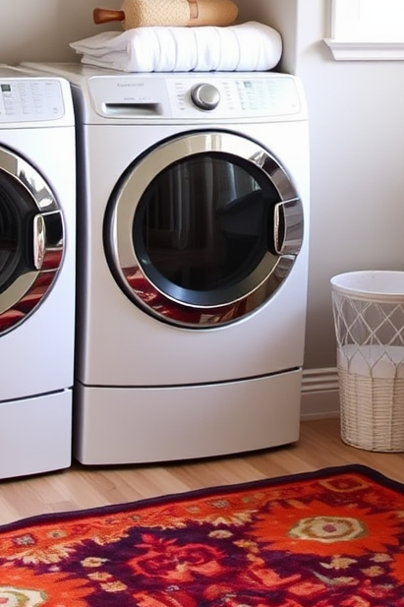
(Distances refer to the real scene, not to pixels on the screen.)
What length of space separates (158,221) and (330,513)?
2.56ft

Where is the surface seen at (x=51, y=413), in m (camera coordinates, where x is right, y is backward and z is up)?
(-0.35, -3.41, -0.25)

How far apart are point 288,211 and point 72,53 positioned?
33.8 inches

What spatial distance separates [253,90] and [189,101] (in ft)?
0.59

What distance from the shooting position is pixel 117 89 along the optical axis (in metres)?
3.34

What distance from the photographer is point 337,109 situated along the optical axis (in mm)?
3741

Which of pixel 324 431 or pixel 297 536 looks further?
pixel 324 431

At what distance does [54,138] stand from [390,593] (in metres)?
1.25

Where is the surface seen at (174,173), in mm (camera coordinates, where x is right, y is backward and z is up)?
(-64, -3383, 303)

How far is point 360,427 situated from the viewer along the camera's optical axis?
3.64 metres

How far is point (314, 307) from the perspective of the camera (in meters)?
3.86

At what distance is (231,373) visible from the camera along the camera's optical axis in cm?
354

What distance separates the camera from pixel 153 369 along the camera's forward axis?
3464 mm

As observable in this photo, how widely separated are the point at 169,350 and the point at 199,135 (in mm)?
516

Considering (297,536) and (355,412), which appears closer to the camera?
(297,536)

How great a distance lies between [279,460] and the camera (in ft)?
11.8

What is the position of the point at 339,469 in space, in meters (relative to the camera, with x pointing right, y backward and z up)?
(0.33, -3.47, -0.39)

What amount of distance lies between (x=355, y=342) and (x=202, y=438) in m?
0.47

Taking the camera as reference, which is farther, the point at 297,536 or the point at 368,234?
the point at 368,234

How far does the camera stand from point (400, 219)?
3.88 m

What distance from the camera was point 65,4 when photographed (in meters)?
3.91
